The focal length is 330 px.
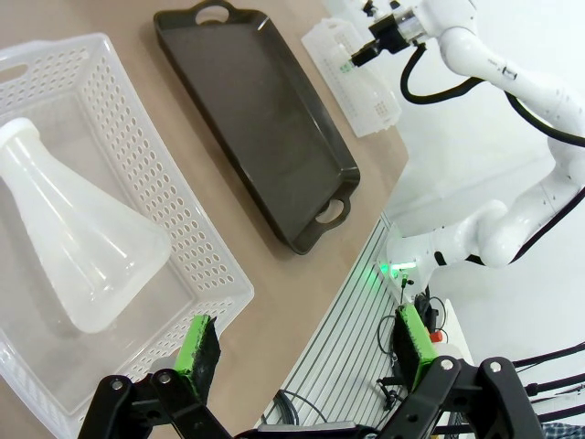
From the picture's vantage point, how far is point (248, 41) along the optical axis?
521 mm

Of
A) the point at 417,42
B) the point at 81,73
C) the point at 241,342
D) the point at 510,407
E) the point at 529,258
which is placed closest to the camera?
the point at 510,407

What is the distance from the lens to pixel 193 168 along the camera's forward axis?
0.376m

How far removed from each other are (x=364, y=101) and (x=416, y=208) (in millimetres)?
1211

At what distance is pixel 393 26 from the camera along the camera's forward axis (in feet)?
1.998

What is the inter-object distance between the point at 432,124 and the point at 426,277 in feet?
2.947

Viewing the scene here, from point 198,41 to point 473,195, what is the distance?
1579 mm

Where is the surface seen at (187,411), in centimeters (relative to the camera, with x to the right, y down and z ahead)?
(-2.8, 5.1, 7.7)

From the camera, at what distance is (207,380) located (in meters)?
0.108

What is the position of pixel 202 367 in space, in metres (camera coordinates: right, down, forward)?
(-0.031, 0.050, 0.106)

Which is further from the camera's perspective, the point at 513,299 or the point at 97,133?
the point at 513,299

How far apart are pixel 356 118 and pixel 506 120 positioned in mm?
1084

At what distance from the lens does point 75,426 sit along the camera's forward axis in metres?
0.188

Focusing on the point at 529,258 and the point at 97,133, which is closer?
the point at 97,133

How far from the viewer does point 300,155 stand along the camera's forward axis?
1.779 ft

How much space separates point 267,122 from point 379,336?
660 mm

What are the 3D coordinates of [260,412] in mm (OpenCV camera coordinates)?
(-38, 223, 347)

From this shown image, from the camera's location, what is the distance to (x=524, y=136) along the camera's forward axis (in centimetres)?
128.8

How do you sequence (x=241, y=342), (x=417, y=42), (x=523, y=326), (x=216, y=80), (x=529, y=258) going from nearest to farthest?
(x=241, y=342)
(x=216, y=80)
(x=417, y=42)
(x=529, y=258)
(x=523, y=326)

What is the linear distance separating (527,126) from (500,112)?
0.522ft

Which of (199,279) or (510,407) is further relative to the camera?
(199,279)

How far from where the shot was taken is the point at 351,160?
2.041 feet

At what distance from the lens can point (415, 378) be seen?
0.321ft
